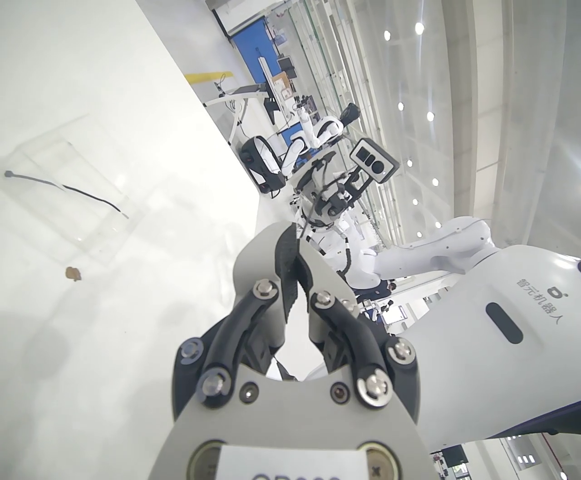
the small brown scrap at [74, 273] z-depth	0.179 m
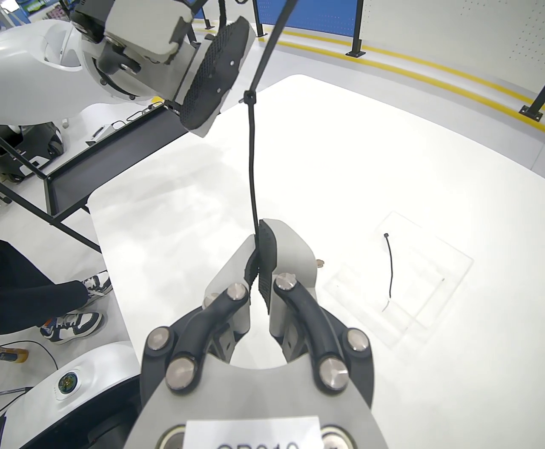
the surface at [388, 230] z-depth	0.266 m
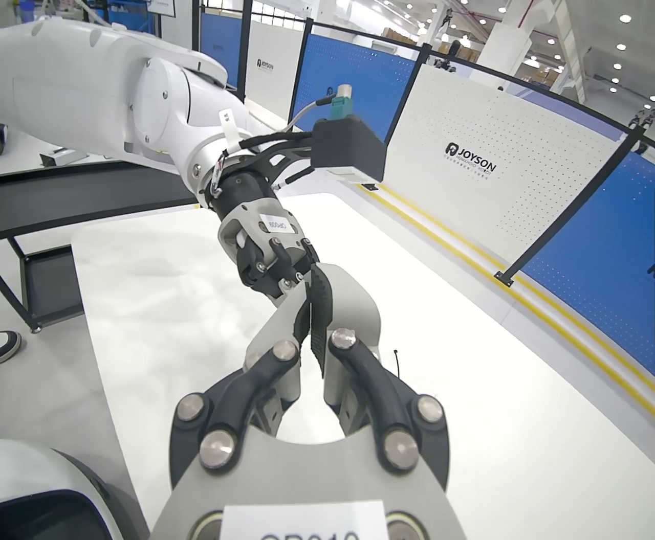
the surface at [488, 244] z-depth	1.656 m
